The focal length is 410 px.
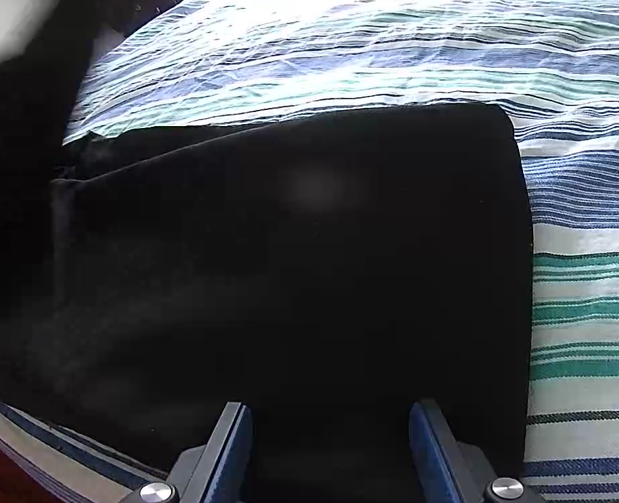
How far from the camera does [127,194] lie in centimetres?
19.2

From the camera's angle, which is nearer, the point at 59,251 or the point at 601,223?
the point at 601,223

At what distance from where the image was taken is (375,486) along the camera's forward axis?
9.9 cm

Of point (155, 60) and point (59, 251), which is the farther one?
point (155, 60)

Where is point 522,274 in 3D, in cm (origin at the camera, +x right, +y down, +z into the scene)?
(6.7, 0.6, 12.0)

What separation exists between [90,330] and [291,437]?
0.348 feet

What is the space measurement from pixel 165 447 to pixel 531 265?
0.447 ft

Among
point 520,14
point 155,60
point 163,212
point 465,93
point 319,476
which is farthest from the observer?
point 155,60

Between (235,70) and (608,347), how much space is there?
1.373ft

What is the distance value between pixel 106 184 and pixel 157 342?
0.338 ft

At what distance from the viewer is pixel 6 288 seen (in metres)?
0.20

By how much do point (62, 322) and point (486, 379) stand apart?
0.598 ft

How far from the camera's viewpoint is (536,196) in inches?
6.06

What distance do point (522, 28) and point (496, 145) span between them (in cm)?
30.8

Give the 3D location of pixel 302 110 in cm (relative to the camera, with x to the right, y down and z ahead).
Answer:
(-0.5, -9.8, 27.9)

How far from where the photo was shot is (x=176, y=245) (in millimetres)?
167

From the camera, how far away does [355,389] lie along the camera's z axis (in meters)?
0.12

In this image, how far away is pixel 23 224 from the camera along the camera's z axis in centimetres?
22.4

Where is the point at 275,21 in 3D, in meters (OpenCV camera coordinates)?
(-0.052, -0.339, 0.544)

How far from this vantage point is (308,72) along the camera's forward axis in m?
0.35

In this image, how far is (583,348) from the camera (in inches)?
4.13

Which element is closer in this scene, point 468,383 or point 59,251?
point 468,383

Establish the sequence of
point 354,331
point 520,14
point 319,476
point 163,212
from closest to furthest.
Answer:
1. point 319,476
2. point 354,331
3. point 163,212
4. point 520,14
